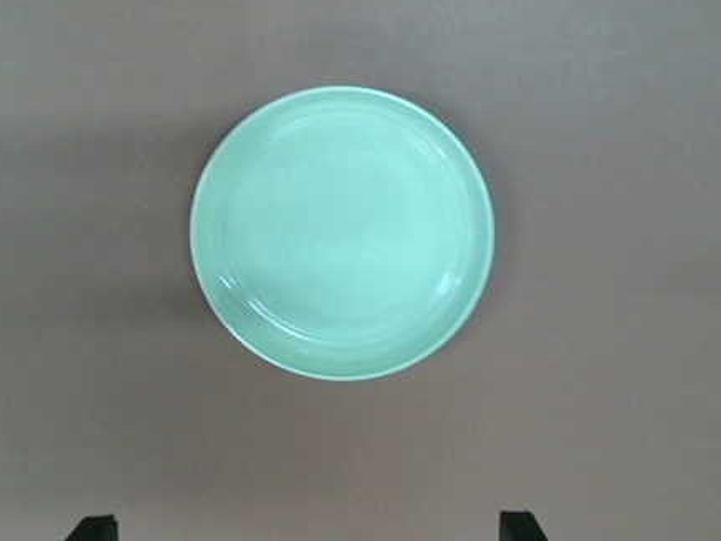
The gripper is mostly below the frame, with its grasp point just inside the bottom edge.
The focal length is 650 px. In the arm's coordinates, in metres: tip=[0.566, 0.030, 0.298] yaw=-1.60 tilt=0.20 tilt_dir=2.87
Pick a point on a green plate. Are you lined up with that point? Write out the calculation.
Green plate: at (342, 237)
Where the gripper would land: (351, 249)
Offset right in the image ≈ -0.007 m
Offset up in the image ≈ 0.008 m
Image right, in the arm's axes = (cos(yaw), sin(yaw)) = (cos(-1.60), sin(-1.60)) = (-0.029, -1.000)
Image up, in the arm's axes = (-sin(yaw), cos(yaw)) = (1.000, -0.029)
Move = offset right × image right + offset up × image up = -0.007 × (-0.029, -1.000) + 0.008 × (1.000, -0.029) = (0.008, 0.007) m
New position = tip + move = (0.566, 0.030) + (0.008, 0.007) = (0.574, 0.037) m
Length of the move = √(0.008² + 0.007²) = 0.011 m
Lined up (within 0.02 m)? 0.011 < 0.02, so yes
